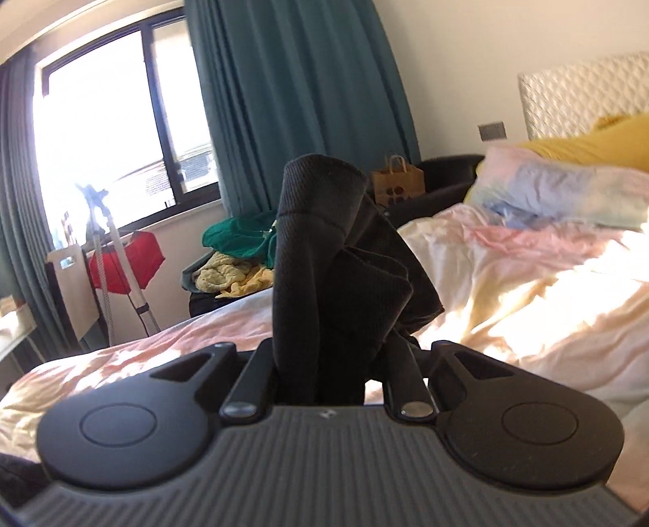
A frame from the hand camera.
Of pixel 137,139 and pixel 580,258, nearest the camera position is pixel 580,258.
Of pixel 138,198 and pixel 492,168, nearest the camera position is pixel 492,168.
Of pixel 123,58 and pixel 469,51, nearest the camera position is pixel 469,51.
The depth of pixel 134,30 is 1.30 metres.
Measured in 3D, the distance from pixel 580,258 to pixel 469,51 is 1.22 metres.
